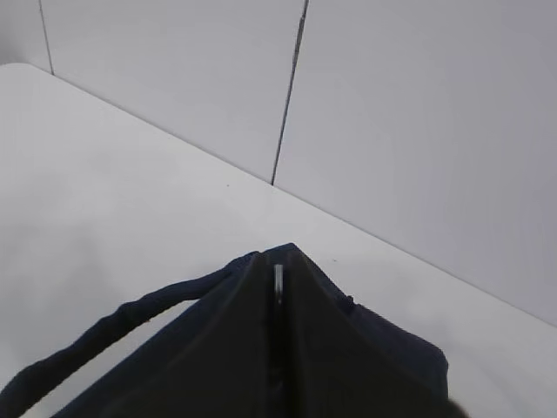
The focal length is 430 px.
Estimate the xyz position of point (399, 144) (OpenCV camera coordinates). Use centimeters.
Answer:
(12.0, -4.9, 43.1)

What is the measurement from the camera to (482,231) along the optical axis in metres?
0.43

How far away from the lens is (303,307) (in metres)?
0.09

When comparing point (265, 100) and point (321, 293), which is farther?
point (265, 100)

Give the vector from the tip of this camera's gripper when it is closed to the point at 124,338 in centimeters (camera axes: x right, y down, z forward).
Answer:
(-13.4, 10.0, 25.0)

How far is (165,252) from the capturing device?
44.2cm

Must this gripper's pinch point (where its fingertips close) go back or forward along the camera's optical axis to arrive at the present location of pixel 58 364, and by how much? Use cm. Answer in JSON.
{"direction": "forward", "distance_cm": 22.1}

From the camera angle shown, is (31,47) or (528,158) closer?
(528,158)

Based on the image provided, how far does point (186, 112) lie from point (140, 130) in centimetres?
8.6

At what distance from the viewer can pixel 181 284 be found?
415 mm

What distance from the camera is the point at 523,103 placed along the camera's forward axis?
1.169ft

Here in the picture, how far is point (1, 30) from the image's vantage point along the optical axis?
67.9 cm

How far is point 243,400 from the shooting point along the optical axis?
5.8 cm

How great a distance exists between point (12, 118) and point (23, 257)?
0.26 m

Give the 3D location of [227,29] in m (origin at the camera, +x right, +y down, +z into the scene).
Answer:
(-0.057, -0.178, 0.465)

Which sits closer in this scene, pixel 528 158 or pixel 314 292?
pixel 314 292

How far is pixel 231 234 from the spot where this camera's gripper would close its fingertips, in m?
0.36

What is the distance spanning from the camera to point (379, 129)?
434 mm

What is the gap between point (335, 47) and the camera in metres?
0.41

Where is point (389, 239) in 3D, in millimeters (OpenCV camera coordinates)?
(128, 55, 502)

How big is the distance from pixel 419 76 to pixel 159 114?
360mm

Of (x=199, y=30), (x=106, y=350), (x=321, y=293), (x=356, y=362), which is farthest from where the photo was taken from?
(x=199, y=30)

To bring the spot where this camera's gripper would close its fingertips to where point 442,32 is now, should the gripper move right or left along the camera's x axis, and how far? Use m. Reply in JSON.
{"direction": "right", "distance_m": 0.137}

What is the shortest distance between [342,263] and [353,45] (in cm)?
22.5

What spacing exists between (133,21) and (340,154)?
304 millimetres

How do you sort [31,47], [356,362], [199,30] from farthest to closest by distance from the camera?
1. [31,47]
2. [199,30]
3. [356,362]

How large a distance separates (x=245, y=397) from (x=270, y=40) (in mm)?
430
